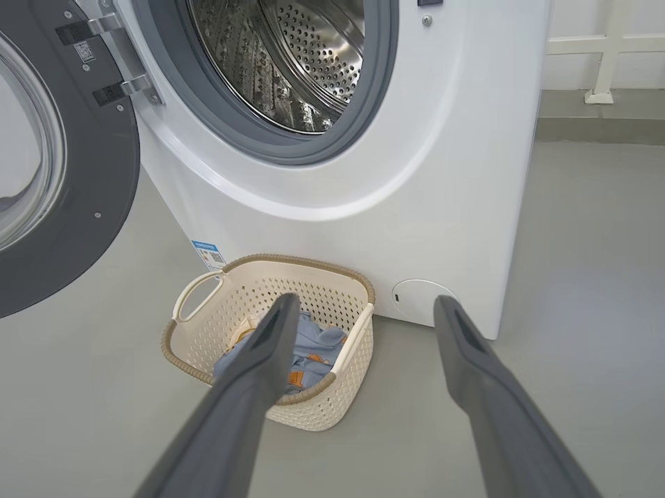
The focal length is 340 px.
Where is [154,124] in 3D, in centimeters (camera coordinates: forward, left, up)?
(51.4, 26.1, 18.3)

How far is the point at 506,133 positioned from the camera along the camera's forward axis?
0.30 metres

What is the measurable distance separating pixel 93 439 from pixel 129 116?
0.50 m

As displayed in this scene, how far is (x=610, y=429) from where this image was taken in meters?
0.39

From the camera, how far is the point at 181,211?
630mm

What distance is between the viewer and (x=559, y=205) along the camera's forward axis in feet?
2.41

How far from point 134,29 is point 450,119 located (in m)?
0.40

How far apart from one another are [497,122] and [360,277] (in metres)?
0.28

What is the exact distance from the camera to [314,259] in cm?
55.3

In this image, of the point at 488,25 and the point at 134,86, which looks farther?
the point at 134,86

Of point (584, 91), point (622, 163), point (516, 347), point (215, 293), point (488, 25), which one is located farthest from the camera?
point (584, 91)

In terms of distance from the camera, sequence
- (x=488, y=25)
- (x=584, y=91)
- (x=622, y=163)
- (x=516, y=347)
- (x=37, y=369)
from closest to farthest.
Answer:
(x=488, y=25) → (x=516, y=347) → (x=37, y=369) → (x=622, y=163) → (x=584, y=91)

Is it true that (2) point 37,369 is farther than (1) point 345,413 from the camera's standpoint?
Yes

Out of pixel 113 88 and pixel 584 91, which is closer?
pixel 113 88

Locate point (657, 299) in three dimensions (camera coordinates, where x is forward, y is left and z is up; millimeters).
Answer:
(506, -523, -81)

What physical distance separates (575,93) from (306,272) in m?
1.02

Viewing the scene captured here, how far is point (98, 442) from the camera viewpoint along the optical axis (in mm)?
546

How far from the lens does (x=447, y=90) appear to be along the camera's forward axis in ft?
1.01

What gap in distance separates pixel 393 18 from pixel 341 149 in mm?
154

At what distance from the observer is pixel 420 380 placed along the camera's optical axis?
501 mm

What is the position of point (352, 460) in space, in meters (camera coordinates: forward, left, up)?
(0.442, -0.026, -0.276)

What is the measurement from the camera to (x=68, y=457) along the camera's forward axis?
0.54 metres

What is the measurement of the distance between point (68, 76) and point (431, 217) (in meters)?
0.45
